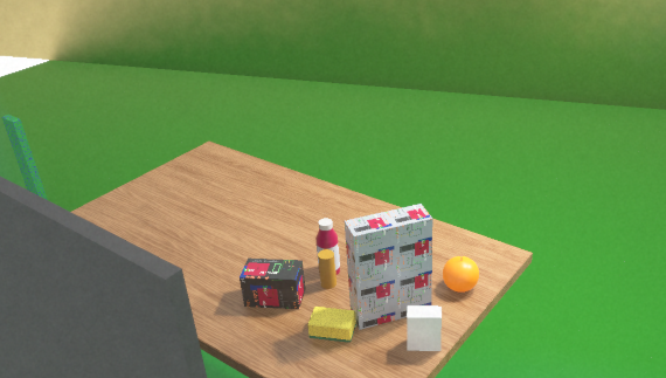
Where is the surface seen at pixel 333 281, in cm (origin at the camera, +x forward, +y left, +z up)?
(147.3, -0.2, -20.6)

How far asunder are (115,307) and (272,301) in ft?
2.308

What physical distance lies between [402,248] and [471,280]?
0.682 feet

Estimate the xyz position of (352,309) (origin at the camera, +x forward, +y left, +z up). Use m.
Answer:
(1.382, -0.041, -0.252)

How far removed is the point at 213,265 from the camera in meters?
1.586

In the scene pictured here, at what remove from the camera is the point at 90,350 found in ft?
2.800

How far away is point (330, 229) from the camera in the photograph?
4.813 feet

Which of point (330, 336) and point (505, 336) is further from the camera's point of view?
point (505, 336)

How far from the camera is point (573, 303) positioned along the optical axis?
2.567m

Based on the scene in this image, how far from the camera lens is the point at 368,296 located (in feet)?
4.332

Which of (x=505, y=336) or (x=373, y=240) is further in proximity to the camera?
(x=505, y=336)

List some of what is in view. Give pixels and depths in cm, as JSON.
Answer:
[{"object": "cylinder", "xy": [327, 268], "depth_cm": 144.9}, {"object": "sponge", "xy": [332, 324], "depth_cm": 132.1}, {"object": "box", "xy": [389, 263], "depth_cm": 129.6}]

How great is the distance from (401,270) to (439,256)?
0.264 m

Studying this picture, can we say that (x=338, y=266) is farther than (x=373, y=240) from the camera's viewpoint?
Yes

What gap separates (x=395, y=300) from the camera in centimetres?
134.6

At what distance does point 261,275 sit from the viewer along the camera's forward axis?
140.5 cm

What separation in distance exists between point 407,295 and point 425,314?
0.329 ft

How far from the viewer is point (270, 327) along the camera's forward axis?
138.5 cm
